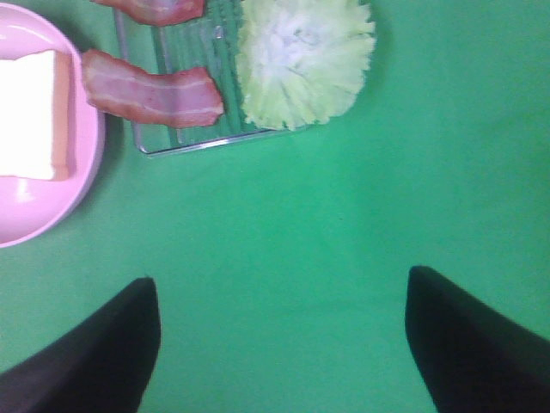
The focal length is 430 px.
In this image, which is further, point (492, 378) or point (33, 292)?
point (33, 292)

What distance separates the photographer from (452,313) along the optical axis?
0.093 meters

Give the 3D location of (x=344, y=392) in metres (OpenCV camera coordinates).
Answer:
(0.053, 0.156, 0.333)

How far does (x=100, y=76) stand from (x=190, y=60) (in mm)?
93

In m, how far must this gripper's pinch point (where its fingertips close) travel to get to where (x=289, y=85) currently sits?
0.207

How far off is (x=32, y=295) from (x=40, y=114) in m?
0.159

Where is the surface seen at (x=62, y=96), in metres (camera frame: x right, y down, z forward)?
(-0.177, -0.078, 0.362)

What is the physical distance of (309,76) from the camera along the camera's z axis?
0.295 m

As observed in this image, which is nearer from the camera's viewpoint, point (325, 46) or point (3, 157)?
point (325, 46)

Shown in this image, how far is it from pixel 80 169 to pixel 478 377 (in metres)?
0.354

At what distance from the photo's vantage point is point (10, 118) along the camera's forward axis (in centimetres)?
35.6

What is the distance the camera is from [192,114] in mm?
354

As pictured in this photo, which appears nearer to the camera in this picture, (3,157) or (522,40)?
(522,40)

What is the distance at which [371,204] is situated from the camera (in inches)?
13.17

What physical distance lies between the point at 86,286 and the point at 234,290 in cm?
13.1

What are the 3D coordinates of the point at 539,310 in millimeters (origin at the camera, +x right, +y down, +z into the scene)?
(190, 86, 311)

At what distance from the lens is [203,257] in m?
0.356

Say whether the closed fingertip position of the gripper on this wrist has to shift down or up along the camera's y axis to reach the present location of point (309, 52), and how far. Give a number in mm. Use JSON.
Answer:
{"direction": "up", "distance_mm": 126}

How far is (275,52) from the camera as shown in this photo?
30.3cm

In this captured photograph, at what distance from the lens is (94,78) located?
283 millimetres

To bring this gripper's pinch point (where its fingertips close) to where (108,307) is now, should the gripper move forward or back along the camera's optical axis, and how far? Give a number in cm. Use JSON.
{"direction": "back", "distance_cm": 2.2}

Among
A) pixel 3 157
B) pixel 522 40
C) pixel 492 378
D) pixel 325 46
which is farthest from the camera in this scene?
pixel 3 157

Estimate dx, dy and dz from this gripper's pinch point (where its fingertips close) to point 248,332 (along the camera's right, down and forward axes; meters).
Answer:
(-0.021, 0.083, 0.227)

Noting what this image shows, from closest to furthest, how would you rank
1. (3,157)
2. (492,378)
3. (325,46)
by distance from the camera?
1. (492,378)
2. (325,46)
3. (3,157)

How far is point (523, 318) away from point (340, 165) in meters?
0.172

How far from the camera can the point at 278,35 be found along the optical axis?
30.0cm

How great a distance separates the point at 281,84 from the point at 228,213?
0.380 ft
